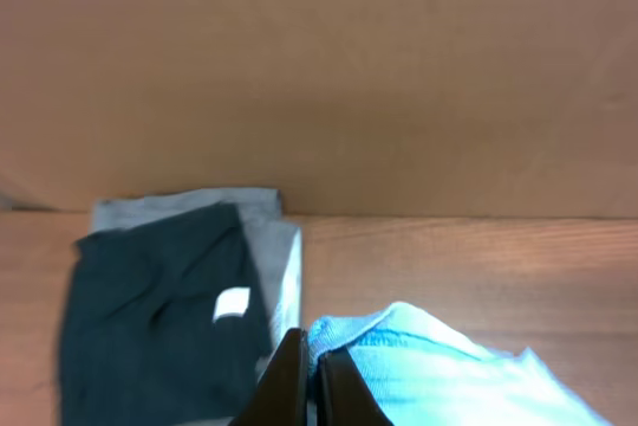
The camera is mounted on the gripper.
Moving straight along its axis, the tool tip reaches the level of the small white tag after 244 mm.
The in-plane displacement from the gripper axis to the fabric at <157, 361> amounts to 159 mm left and 230 mm down.
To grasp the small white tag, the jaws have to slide left.
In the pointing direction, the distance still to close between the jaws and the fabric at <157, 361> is 208 mm.
